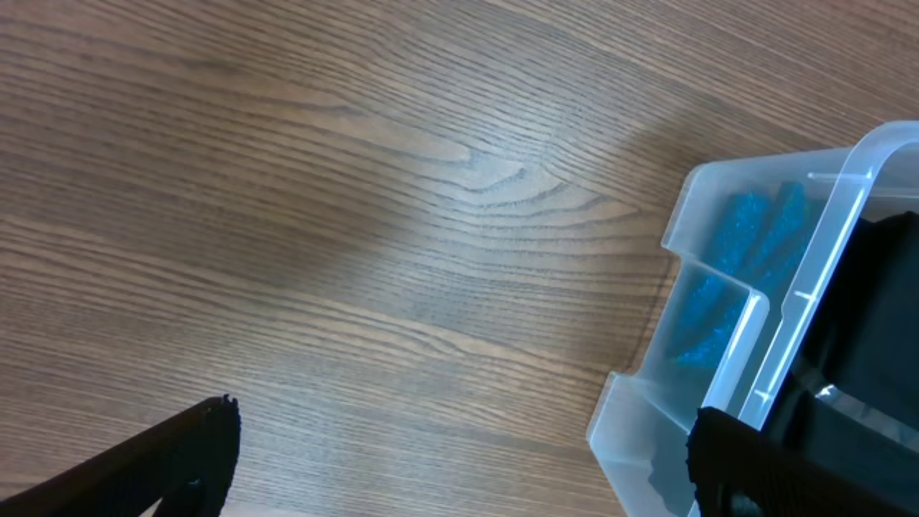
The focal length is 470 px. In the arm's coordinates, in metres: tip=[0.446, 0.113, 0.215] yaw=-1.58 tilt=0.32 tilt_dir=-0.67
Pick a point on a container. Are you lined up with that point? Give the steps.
Container: pixel (856, 181)
Where the gripper would land: (394, 245)
Error right in the picture ≈ 0.193 m
Error up in the picture ≈ 0.047 m
Picture right, in the arm's axes = (cos(yaw), sin(yaw)) = (cos(-1.58), sin(-1.58)) = (-0.009, -1.000)
Picture up, in the arm's axes = (-sin(yaw), cos(yaw)) = (1.000, -0.009)
Move = error right × picture right + error up × picture up = 0.193 × (-0.009, -1.000) + 0.047 × (1.000, -0.009) = (0.045, -0.193) m
New position = tip + move = (0.446, 0.113) + (0.045, -0.193) = (0.491, -0.080) m
Distance to move = √(0.045² + (-0.193)²) = 0.198 m
Lined up (within 0.02 m)? 0.198 ≥ 0.02, so no
